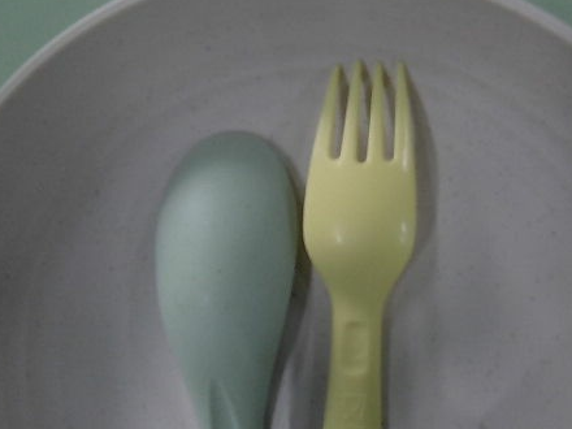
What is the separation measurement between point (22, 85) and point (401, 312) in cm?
10.1

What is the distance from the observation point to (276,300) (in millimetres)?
145

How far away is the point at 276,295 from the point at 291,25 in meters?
0.06

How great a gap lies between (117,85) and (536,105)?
0.312 ft

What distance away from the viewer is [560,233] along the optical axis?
0.14m

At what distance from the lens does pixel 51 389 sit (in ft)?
0.53

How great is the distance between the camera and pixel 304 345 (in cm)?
15.4

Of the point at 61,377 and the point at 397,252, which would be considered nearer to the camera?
the point at 397,252

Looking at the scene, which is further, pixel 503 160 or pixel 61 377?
pixel 61 377

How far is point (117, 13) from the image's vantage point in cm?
13.4

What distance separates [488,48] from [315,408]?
97 millimetres

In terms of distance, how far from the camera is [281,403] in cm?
15.6

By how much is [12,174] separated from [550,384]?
0.14 m

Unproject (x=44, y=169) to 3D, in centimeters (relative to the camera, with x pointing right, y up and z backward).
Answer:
(-5.7, 1.0, -15.0)

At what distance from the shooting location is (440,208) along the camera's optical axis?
146 mm

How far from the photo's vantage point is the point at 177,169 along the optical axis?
153 millimetres

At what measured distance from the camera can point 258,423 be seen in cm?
14.9

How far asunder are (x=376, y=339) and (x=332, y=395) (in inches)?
0.71

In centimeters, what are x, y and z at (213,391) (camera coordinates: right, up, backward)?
(-1.7, -4.3, -14.6)

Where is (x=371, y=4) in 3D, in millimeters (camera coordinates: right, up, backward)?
(18, 45, -131)
